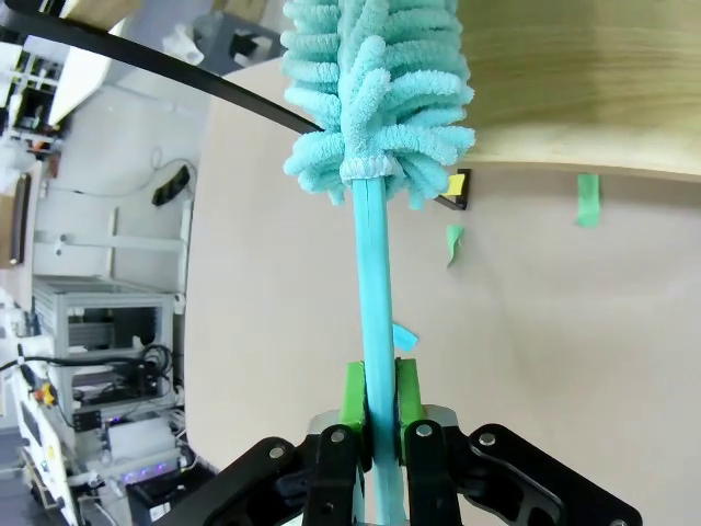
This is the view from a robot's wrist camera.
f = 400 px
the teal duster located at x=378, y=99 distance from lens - 104 millimeters
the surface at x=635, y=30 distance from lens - 141 millimeters
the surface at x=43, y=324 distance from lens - 1455 millimeters
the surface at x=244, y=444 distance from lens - 506 millimeters
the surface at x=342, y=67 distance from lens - 109 millimeters
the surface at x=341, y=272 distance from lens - 424 millimeters
